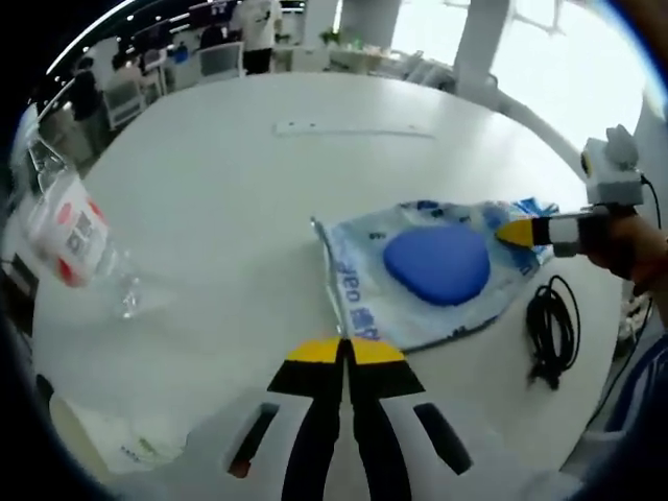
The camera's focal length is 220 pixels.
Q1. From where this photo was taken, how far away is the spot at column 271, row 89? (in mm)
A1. It's 457 millimeters away.

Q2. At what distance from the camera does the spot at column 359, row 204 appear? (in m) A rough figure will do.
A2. The depth is 0.21 meters.

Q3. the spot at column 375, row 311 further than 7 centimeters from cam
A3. yes

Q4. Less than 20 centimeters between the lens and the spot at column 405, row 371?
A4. yes

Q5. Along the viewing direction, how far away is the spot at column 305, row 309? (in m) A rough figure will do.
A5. About 0.14 meters from the camera.

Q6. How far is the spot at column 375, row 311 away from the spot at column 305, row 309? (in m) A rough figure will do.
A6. Roughly 0.05 meters in a straight line.

